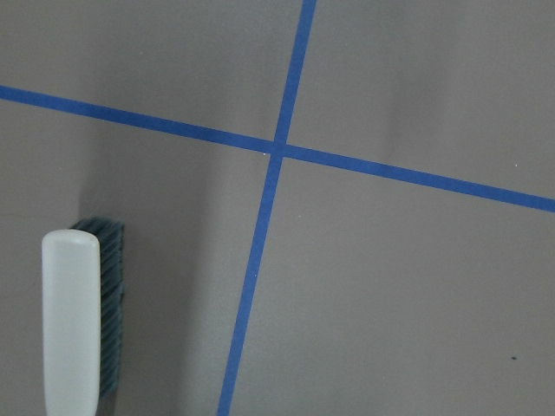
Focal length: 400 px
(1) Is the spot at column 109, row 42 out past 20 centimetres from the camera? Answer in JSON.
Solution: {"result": true}
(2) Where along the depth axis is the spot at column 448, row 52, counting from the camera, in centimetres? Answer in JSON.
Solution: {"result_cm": 30.7}
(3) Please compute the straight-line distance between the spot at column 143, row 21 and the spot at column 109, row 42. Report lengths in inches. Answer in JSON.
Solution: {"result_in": 1.2}
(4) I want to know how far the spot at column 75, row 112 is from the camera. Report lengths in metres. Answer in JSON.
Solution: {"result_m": 0.307}
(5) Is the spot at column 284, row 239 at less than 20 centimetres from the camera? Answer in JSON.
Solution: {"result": false}
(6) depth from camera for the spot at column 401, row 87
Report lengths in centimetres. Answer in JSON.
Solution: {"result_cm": 31.0}
